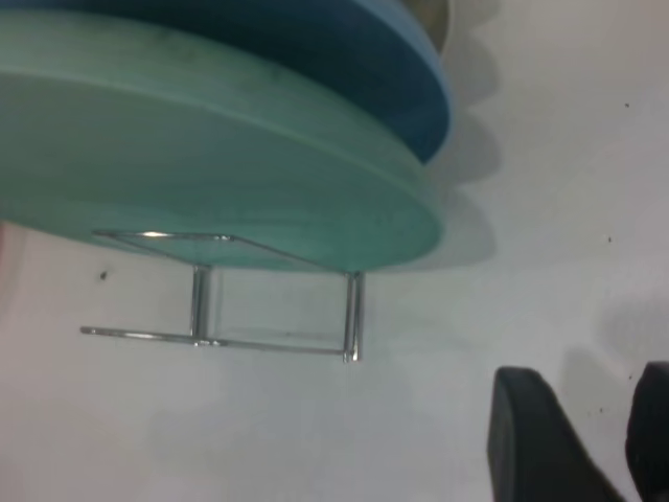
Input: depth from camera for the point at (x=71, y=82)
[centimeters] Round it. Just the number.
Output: 13
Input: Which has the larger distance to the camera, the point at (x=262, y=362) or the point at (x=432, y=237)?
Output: point at (x=262, y=362)
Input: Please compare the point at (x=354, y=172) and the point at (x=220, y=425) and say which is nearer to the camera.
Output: point at (x=354, y=172)
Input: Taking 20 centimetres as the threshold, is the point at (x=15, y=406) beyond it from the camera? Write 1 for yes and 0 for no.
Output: 1
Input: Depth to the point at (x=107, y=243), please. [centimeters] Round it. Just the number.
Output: 30
